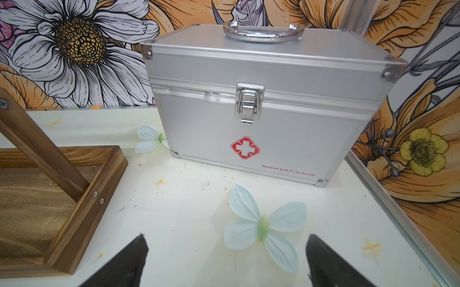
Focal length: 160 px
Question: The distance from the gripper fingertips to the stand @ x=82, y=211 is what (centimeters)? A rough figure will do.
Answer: Distance from the claw tips to the stand @ x=82, y=211 is estimated at 18cm.

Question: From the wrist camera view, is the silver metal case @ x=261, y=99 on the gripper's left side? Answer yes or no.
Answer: no

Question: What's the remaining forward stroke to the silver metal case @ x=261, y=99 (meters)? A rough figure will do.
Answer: Depth-wise, along the approach, the silver metal case @ x=261, y=99 lies in front of the fingers by 0.12m.

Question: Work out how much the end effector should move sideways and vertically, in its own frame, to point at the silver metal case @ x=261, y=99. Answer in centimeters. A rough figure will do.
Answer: In gripper coordinates, pointing the fingers straight at the silver metal case @ x=261, y=99 calls for a shift of 4cm right and 6cm up.

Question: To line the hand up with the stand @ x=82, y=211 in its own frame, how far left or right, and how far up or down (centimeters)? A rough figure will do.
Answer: To line the gripper up with the stand @ x=82, y=211 in its own frame, it should move 16cm left and 5cm down.

